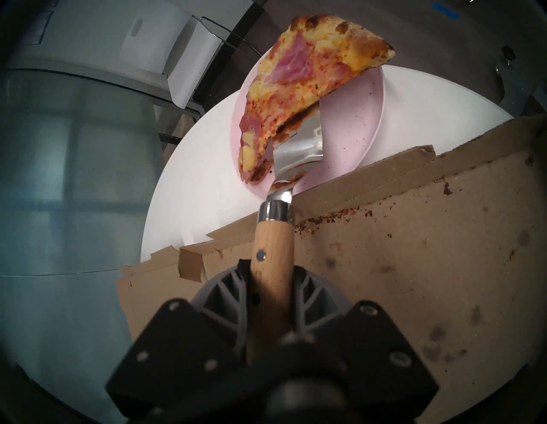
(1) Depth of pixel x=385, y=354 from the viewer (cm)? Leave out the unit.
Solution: 5.5
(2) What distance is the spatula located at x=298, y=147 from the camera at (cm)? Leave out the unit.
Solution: 14.9
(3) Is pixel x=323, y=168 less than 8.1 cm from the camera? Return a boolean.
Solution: False
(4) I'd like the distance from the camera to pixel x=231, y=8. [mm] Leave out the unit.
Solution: 1182
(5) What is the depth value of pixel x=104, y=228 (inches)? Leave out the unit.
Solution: 29.8
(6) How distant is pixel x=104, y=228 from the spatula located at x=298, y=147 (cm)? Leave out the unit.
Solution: 93.3
